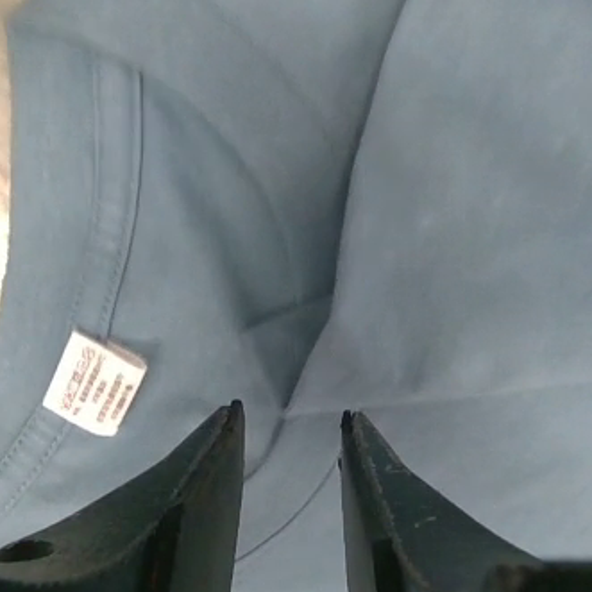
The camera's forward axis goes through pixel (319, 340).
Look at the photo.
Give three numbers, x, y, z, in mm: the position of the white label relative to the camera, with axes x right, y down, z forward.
(-60, 11, 188)

